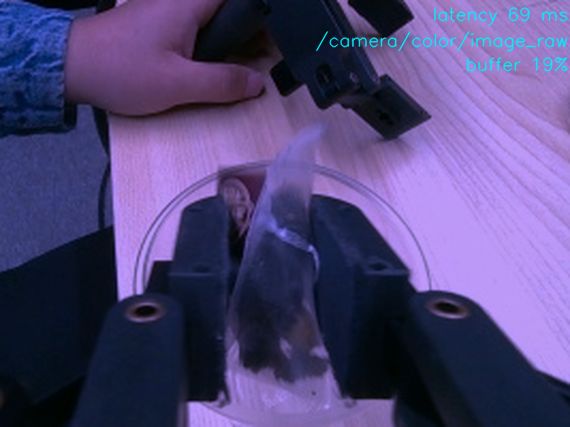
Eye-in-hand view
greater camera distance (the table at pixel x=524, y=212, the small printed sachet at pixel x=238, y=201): The table
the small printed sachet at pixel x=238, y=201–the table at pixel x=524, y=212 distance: 176 millimeters
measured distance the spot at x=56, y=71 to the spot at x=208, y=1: 90 millimeters
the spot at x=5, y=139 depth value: 1154 millimeters
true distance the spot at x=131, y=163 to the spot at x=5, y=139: 1129 millimeters
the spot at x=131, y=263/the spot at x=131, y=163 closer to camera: The spot at x=131, y=263
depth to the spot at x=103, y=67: 238 millimeters
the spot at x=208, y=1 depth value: 248 millimeters
